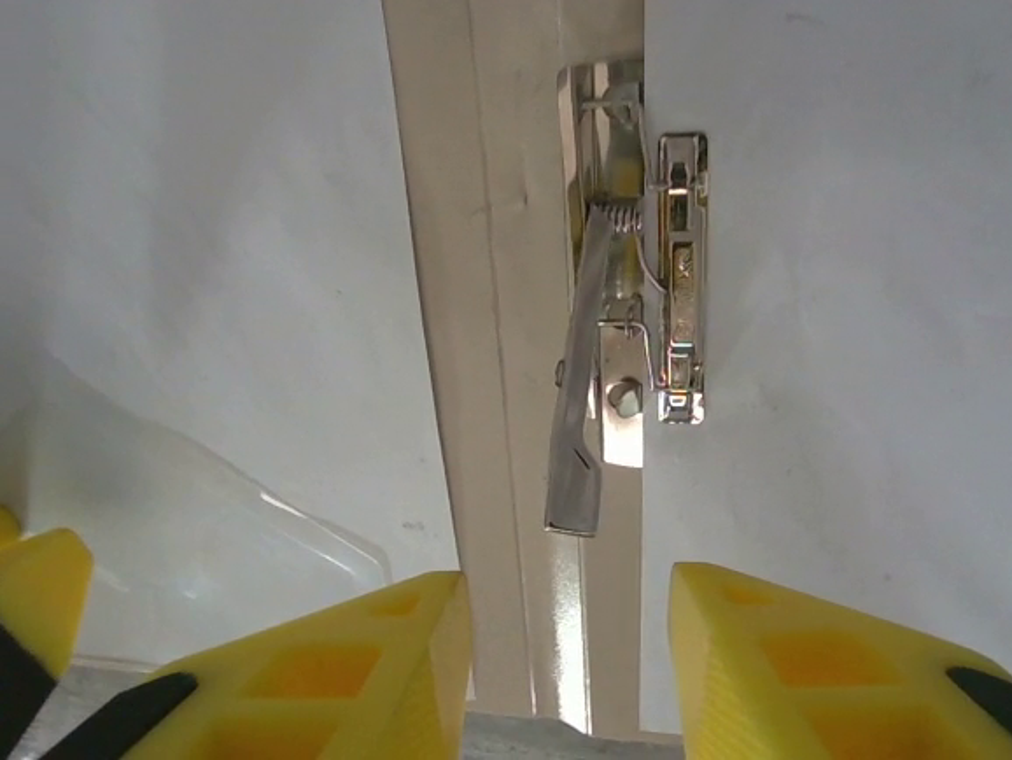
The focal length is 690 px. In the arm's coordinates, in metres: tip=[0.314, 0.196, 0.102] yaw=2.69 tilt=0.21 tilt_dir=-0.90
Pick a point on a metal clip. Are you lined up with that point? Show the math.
Metal clip: at (631, 358)
Spot straight below the gripper: (630, 363)
Offset right in the image ≈ 0.000 m
Offset up in the image ≈ 0.001 m
Image right, in the arm's axes = (cos(yaw), sin(yaw)) = (cos(2.69), sin(2.69)) = (-0.900, 0.436)
Image up, in the arm's axes = (-sin(yaw), cos(yaw)) = (-0.436, -0.900)
Move = offset right × image right + offset up × image up = 0.000 × (-0.900, 0.436) + 0.001 × (-0.436, -0.900) = (0.000, -0.001) m
New position = tip + move = (0.314, 0.196) + (0.000, -0.001) = (0.314, 0.195) m
Length of the move = √(0.000² + (-0.001)²) = 0.001 m
Lined up (within 0.02 m)? 0.001 < 0.02, so yes
